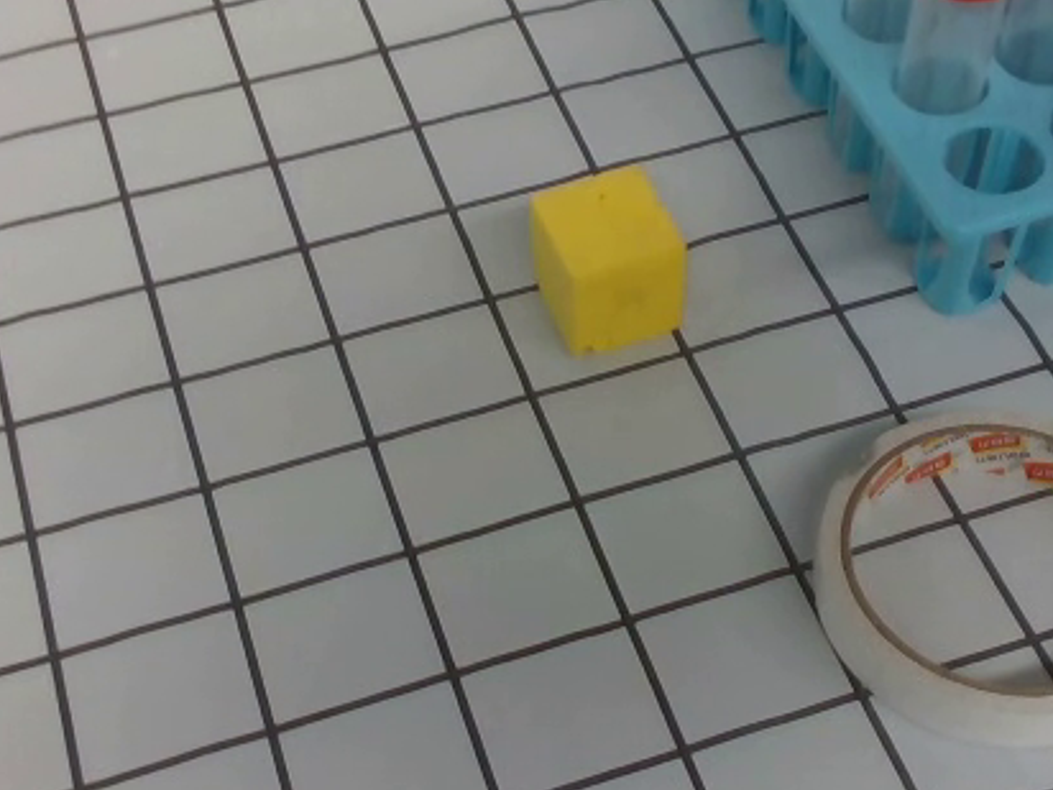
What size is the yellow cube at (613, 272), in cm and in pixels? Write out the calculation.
True size: about 5.0 cm
Edges: (586, 177), (634, 342)
Size in the image = sqrt((634 - 586)^2 + (342 - 177)^2) = 172 px
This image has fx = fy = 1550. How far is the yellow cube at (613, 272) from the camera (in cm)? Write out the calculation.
Distance = focal length * true size / size in the image = 1550 * 5.0 / 172 = 45.1 cm
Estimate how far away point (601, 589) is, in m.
0.422
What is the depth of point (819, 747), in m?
0.393
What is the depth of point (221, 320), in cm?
48.3
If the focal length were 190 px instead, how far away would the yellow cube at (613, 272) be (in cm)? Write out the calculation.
Distance = focal length * true size / size in the image = 190 * 5.0 / 172 = 5.5 cm
